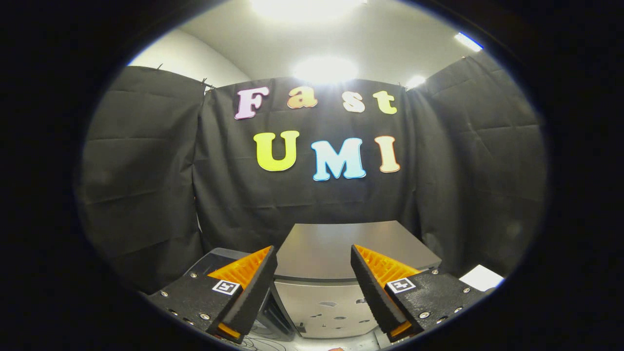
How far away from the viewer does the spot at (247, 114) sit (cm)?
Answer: 65.5cm.
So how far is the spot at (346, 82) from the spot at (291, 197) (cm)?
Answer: 74.1cm.
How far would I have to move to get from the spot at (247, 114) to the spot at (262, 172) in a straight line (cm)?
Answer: 33.6cm.
